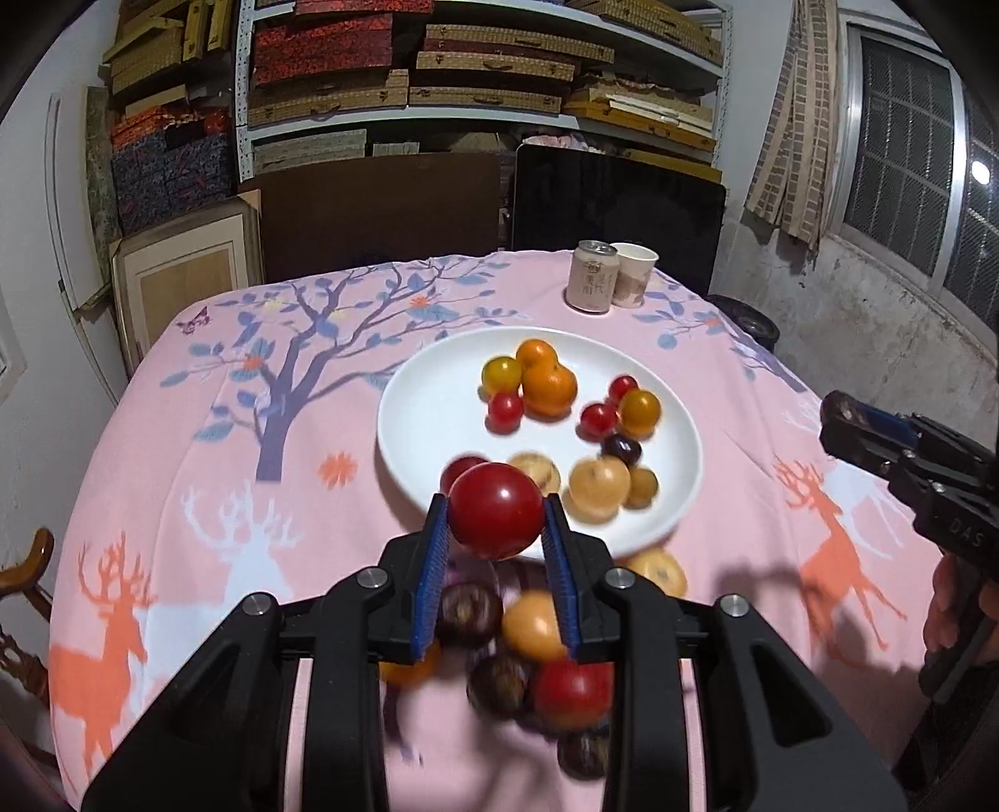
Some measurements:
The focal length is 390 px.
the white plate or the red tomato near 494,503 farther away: white plate
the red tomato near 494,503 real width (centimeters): 2.8
